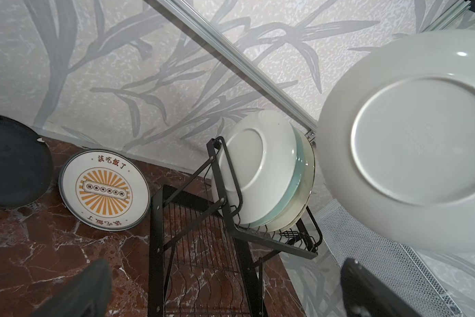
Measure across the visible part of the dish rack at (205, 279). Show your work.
Physical size ≈ 36.2 cm
Opposite edges: (149, 240), (318, 245)
Size in the image = √((318 − 149)² + (245 − 240)²) = 169 px
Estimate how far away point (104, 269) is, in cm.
9.1
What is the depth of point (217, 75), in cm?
61.5
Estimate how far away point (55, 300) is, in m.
0.071
